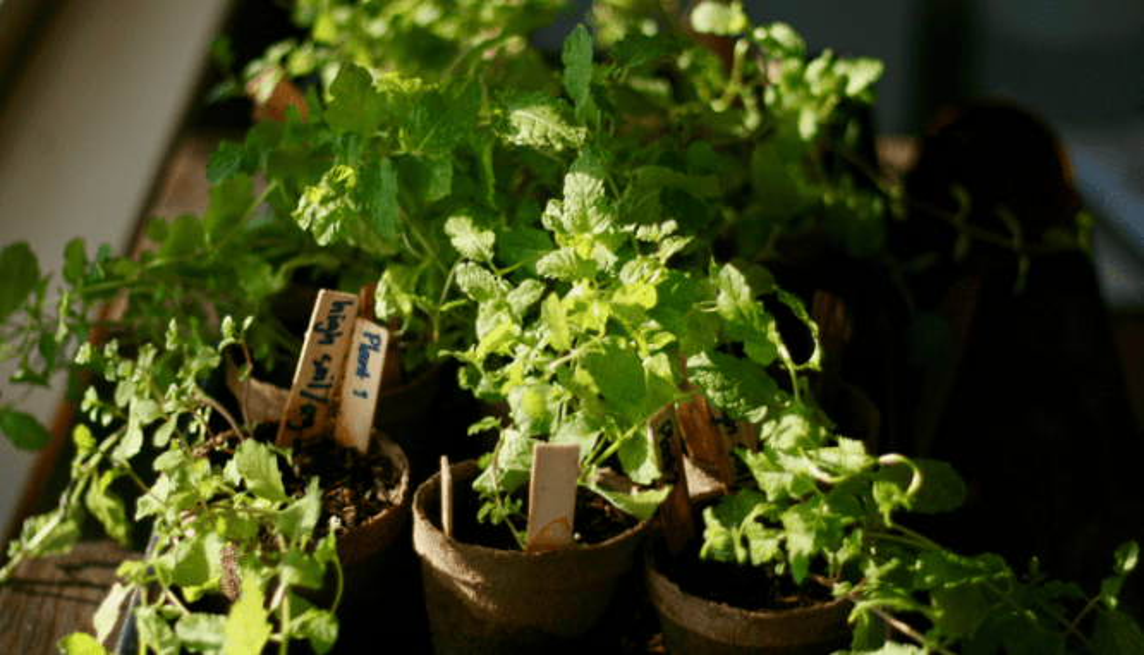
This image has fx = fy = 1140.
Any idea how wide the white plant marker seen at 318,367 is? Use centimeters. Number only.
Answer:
1.7
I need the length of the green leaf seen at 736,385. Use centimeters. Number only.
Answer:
3.2
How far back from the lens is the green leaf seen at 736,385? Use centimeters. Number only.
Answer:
35.7
